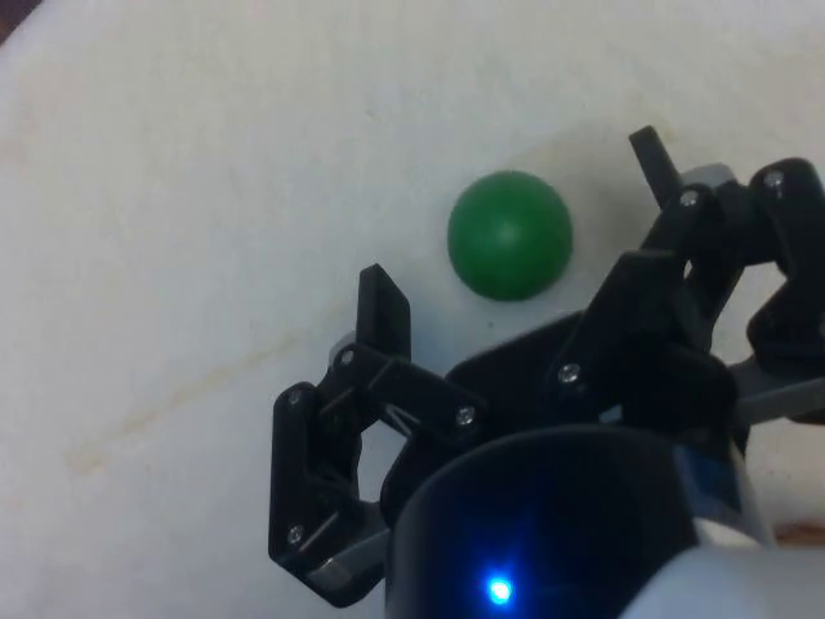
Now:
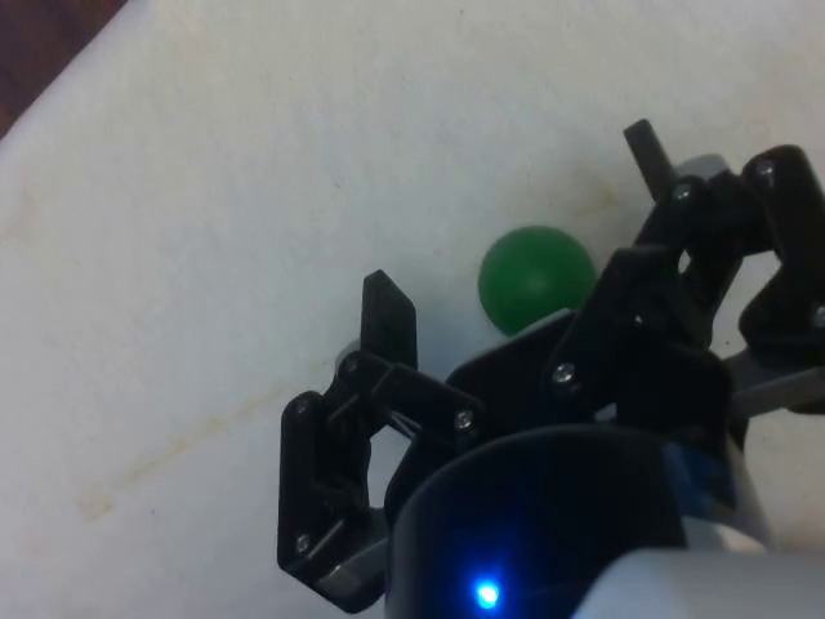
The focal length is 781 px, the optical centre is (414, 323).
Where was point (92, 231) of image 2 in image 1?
[96, 156]
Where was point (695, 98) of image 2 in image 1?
[768, 29]
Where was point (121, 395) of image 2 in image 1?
[122, 338]
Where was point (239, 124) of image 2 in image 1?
[265, 40]
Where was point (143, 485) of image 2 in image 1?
[142, 435]
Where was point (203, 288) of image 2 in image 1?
[216, 223]
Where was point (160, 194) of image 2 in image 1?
[174, 116]
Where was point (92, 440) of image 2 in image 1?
[87, 386]
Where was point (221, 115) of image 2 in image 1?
[245, 29]
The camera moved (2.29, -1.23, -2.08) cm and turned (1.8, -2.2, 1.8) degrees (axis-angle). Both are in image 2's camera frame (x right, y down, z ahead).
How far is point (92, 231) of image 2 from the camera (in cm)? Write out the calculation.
Same point in image 1: (96, 156)
Lens distortion: small
Without the rotation = (96, 156) rotated by (-1.8, 2.2, -1.8) degrees = (128, 193)
Parallax in y = 193 − 231 = -38 px
Pixels from centre = 193 − 323 = -130 px
Depth = (focal length × move down − pixels from centre × move ahead) ÷ parallax = (781 × (-1.23) − (-130) × (-2.08)) ÷ (-38) = (-960.63 − 270.4) ÷ (-38) = -1231.03 ÷ (-38) = 32.4 cm
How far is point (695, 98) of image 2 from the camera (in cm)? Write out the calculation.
Same point in image 1: (768, 29)
Lens distortion: small
Without the rotation = (768, 29) rotated by (-1.8, 2.2, -1.8) degrees = (791, 40)
Parallax in x = 791 − 695 = 96 px
Pixels from centre = 791 − 414 = 377 px
Depth = (focal length × move right − pixels from centre × move ahead) ÷ parallax = (781 × 2.29 − 377 × (-2.08)) ÷ 96 = (1788.49 − (-784.16)) ÷ 96 = 2572.65 ÷ 96 = 26.8 cm
